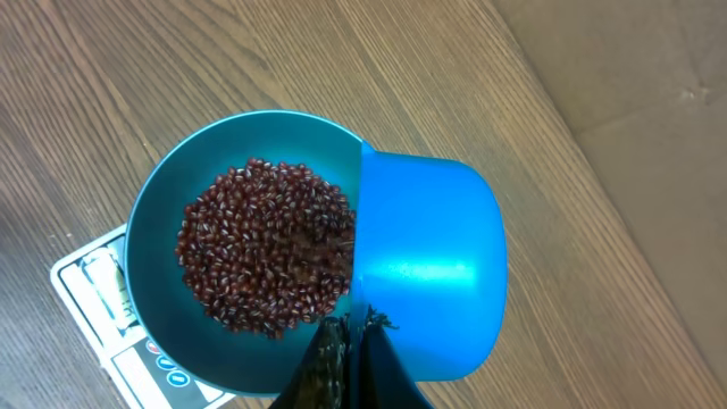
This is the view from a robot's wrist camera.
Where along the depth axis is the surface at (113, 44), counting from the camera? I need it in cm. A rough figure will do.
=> 30 centimetres.
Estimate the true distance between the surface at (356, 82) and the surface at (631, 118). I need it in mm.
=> It comes to 264 millimetres.
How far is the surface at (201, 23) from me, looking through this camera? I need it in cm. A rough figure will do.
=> Approximately 32 centimetres.
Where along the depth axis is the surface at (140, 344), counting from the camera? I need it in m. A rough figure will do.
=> Roughly 0.27 metres.
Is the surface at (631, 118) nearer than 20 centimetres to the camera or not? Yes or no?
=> no
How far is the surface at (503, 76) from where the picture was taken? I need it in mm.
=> The camera is 392 millimetres from the surface at (503, 76).
